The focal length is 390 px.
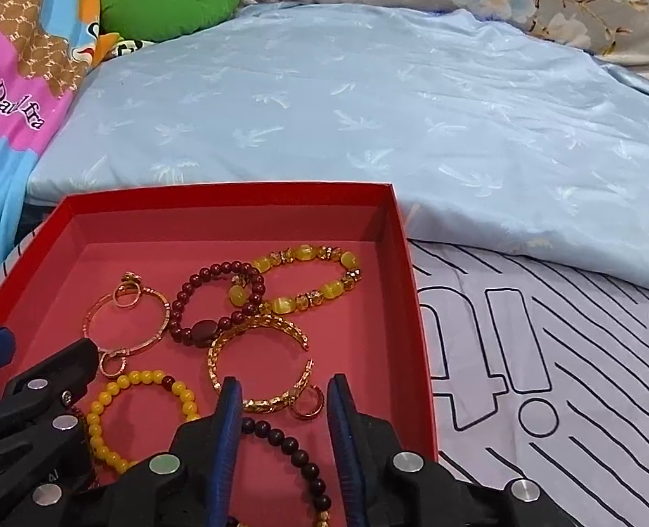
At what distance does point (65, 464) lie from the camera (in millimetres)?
69

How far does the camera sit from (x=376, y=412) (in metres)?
0.183

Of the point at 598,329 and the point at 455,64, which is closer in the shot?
the point at 598,329

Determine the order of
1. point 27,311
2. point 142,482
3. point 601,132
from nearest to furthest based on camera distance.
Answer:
point 142,482
point 27,311
point 601,132

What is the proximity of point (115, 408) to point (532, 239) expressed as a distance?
0.279 metres

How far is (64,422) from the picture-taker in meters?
0.073

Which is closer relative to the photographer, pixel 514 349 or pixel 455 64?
pixel 514 349

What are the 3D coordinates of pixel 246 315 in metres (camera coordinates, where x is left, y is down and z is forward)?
(0.043, 0.028, 0.212)

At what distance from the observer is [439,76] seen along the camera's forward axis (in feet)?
1.502

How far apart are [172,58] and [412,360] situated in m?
0.613

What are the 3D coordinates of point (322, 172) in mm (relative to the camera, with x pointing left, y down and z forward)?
(0, -66, 280)

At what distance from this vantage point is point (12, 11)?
32.8 centimetres

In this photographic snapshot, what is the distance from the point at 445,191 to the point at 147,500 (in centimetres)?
25.6

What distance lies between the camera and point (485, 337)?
21.7 centimetres

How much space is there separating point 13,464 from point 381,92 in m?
0.435

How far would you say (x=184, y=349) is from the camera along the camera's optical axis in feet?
0.685

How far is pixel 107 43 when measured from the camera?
0.590 metres
